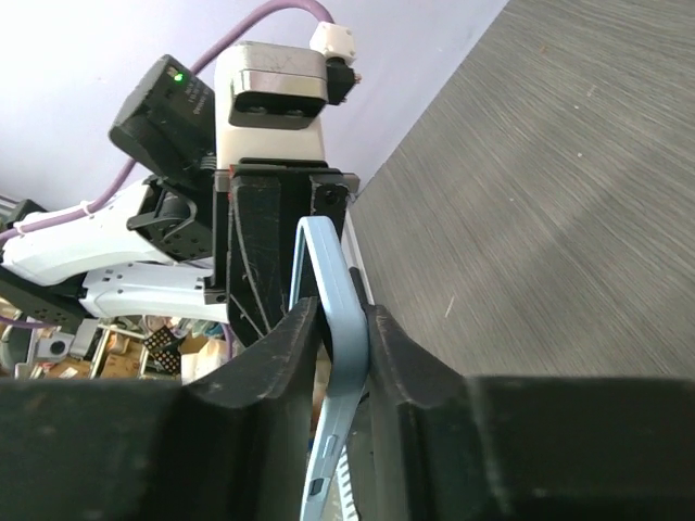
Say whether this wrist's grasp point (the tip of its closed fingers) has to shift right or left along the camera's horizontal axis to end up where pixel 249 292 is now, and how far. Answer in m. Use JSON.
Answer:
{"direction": "left", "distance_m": 0.054}

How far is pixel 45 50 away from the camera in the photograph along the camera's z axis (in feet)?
1.825

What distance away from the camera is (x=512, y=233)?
1.330ft

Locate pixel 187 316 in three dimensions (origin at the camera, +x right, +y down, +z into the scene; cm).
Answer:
(-18.2, 6.3, 47.6)

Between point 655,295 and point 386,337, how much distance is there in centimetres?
26.4

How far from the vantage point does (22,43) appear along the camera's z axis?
0.548 metres

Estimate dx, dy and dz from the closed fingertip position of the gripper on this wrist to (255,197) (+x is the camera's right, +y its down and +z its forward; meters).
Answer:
(-0.043, -0.049, 0.058)

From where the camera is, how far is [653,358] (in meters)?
0.270

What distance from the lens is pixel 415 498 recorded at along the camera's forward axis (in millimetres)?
64

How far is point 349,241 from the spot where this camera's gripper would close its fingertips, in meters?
0.535

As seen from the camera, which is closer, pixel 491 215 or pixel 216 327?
pixel 491 215

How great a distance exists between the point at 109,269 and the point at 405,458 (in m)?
0.483

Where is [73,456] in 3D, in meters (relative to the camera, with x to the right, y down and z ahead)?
(-0.020, 0.014, 0.030)

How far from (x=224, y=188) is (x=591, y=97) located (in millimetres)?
346

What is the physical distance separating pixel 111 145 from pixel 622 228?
0.684 m

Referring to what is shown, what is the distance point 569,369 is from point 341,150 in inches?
20.66

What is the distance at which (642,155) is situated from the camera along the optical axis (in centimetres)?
32.3

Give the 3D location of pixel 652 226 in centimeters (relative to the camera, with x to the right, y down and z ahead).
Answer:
(21.5, -2.4, 29.9)

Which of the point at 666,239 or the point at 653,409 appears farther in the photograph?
the point at 666,239

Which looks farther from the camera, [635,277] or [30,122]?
[30,122]

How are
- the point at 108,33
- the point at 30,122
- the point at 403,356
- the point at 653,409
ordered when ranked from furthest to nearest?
the point at 30,122, the point at 108,33, the point at 403,356, the point at 653,409

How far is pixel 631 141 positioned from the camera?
13.20 inches

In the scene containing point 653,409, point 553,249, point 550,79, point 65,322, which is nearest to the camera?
point 653,409

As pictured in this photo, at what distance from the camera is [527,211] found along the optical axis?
0.400 m

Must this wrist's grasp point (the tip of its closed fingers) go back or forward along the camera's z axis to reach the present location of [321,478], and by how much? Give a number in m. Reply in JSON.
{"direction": "forward", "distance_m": 0.026}

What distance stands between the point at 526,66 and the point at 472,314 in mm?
287

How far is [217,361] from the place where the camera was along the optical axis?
0.824 metres
